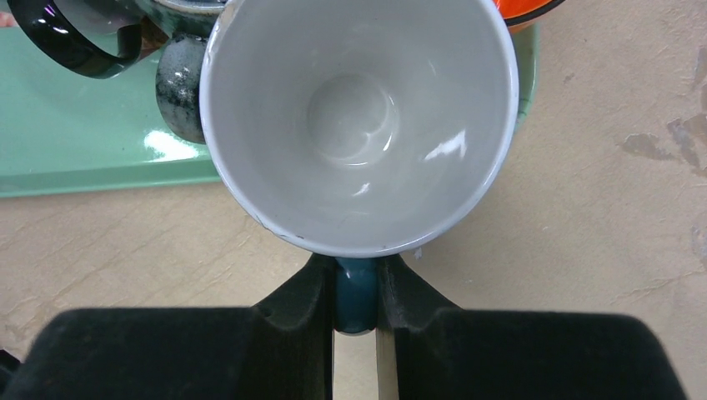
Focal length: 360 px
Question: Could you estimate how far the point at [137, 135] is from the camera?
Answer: About 21.0 centimetres from the camera.

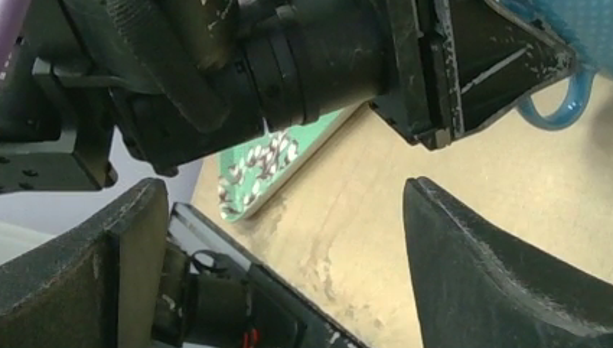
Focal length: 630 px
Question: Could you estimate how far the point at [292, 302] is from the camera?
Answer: About 55.0 centimetres from the camera.

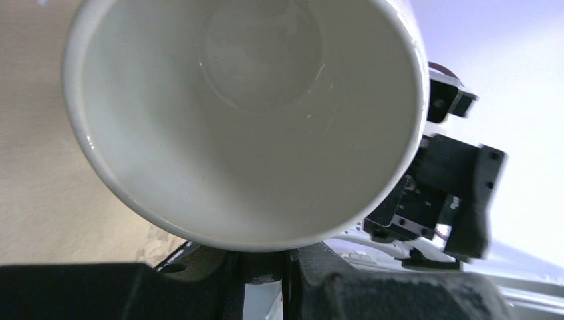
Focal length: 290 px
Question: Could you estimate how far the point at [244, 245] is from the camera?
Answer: About 8.6 centimetres from the camera.

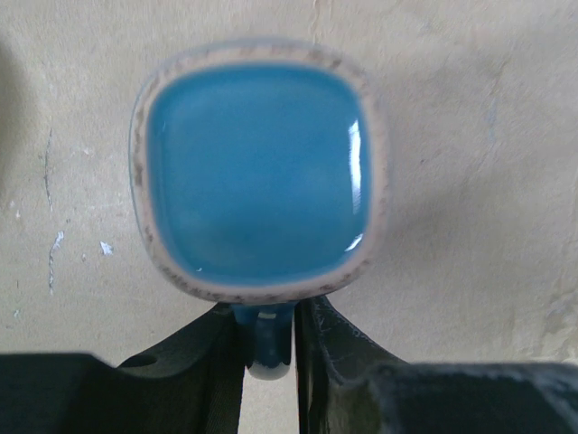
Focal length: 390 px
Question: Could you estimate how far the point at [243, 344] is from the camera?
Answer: About 11.0 centimetres from the camera.

